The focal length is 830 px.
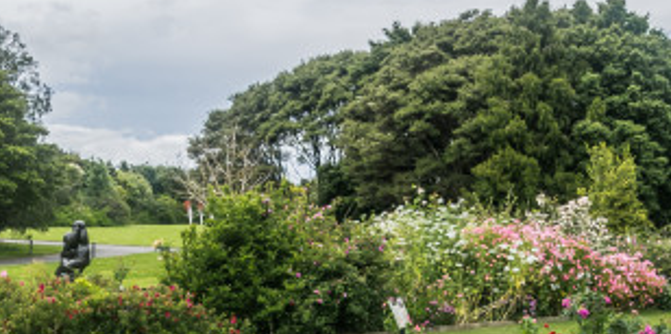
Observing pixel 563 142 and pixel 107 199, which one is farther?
pixel 107 199

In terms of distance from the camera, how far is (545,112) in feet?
99.7

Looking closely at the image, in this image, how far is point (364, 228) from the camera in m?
14.7

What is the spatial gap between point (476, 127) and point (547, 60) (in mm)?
3842

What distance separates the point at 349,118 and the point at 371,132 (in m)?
2.82

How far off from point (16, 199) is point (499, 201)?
73.5ft

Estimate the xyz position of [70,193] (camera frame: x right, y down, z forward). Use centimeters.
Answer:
(-1455, 147, 4619)

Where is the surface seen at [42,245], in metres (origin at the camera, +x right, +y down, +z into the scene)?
(-14.81, 3.99, 42.39)

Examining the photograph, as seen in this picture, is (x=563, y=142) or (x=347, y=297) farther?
(x=563, y=142)

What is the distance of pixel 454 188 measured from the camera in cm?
3345

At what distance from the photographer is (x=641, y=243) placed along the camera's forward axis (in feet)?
59.9

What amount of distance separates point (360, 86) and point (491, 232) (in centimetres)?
2790

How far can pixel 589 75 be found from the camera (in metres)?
31.9

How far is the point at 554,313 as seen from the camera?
49.5ft

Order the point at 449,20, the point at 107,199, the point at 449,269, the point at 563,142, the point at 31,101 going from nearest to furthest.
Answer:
the point at 449,269, the point at 563,142, the point at 449,20, the point at 31,101, the point at 107,199

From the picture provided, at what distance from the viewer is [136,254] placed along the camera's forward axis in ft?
108

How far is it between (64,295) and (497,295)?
7741 millimetres

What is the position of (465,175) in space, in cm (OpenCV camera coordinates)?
(516, 35, 3284)

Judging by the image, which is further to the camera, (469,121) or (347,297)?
(469,121)

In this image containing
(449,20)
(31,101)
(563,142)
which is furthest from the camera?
(31,101)

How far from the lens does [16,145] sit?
39302 millimetres

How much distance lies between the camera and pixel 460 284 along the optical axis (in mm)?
14504

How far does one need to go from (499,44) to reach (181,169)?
2582cm
